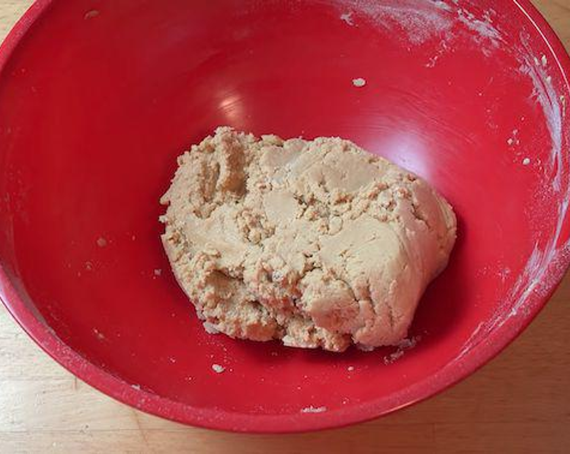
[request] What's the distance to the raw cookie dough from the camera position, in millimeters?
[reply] 562 millimeters
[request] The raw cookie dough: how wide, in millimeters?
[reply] 140 millimeters
